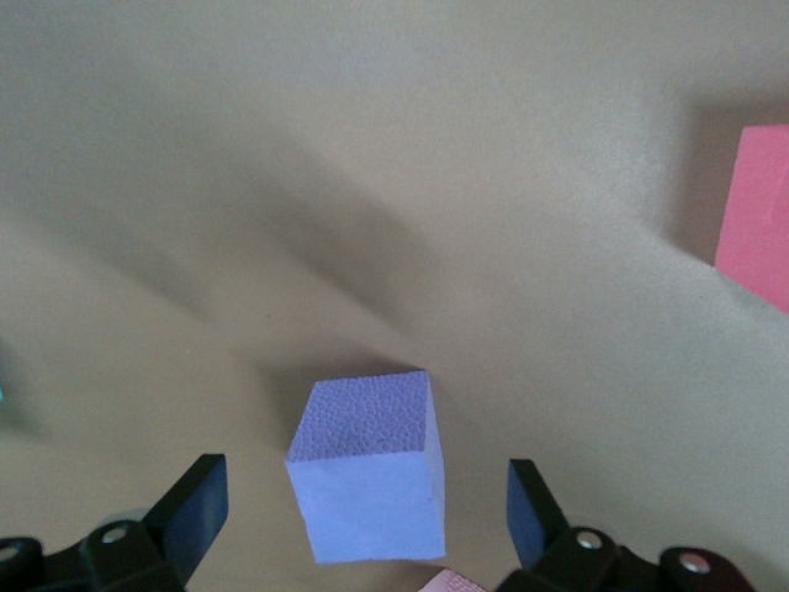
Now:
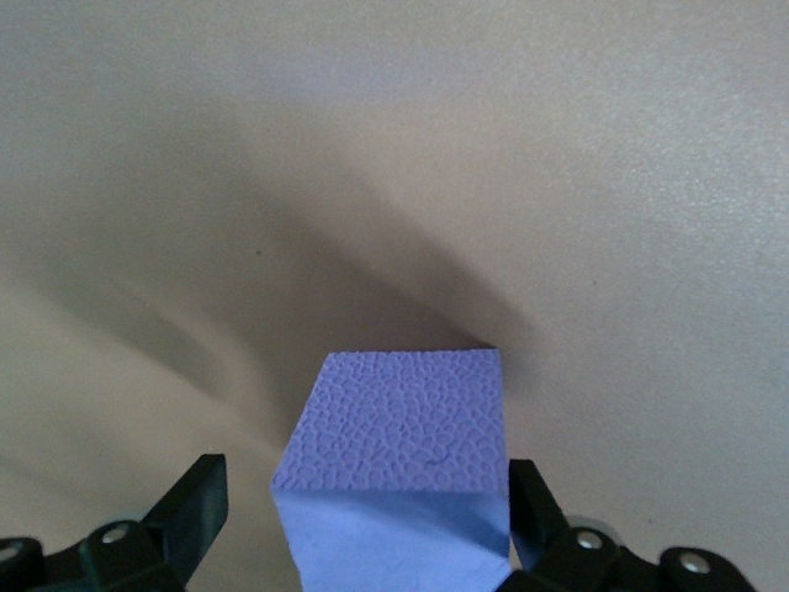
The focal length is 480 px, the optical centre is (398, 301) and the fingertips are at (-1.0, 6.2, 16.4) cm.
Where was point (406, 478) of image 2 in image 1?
[367, 449]
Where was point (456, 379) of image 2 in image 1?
[399, 391]
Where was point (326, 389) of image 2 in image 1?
[315, 404]
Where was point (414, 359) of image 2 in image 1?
[372, 381]
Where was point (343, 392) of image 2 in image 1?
[326, 405]
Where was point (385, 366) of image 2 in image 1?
[353, 387]
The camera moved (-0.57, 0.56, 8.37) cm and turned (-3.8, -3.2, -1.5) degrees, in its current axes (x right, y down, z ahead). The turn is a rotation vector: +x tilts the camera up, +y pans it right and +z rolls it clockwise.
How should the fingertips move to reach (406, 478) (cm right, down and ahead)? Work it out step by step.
In image 1: (367, 449)
Lens distortion: small
Without the rotation = (367, 449) rotated by (3.8, 3.2, 1.5) degrees = (391, 414)
Shift in y = 414 - 478 = -64 px
Pixels from centre = 414 - 301 = 113 px
Depth = (focal length * move down - pixels from centre * move ahead) / shift = (480 * 0.56 - 113 * 8.37) / (-64) = (268.8 - 945.81) / (-64) = -677.01 / (-64) = 10.6 cm
Right of the camera = (x - centre x) * depth / focal length = (406 - 398) * 10.6 / 480 = 0.2 cm
Down from the camera = (y - centre y) * depth / focal length = (478 - 301) * 10.6 / 480 = 3.9 cm
From the fingertips = (right, down, depth) - fingertips = (0.2, 3.9, 10.6) - (-1.0, 6.2, 16.4) = (1.2, -2.3, -5.8) cm
Is that point where the fingertips would close? no
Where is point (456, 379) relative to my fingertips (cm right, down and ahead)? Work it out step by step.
In image 1: (399, 391)
Lens distortion: small
Without the rotation = (399, 391) rotated by (3.8, 3.2, 1.5) degrees = (424, 359)
Shift in x = 424 - 456 = -32 px
Pixels from centre = 424 - 398 = 26 px
Depth = (focal length * move right - pixels from centre * move ahead) / shift = (480 * (-0.57) - 26 * 8.37) / (-32) = (-273.6 - 217.62) / (-32) = -491.22 / (-32) = 15.4 cm
Right of the camera = (x - centre x) * depth / focal length = (456 - 398) * 15.4 / 480 = 1.9 cm
Down from the camera = (y - centre y) * depth / focal length = (379 - 301) * 15.4 / 480 = 2.5 cm
From the fingertips = (right, down, depth) - fingertips = (1.9, 2.5, 15.4) - (-1.0, 6.2, 16.4) = (2.9, -3.7, -1.0) cm
Is that point where the fingertips would close? no
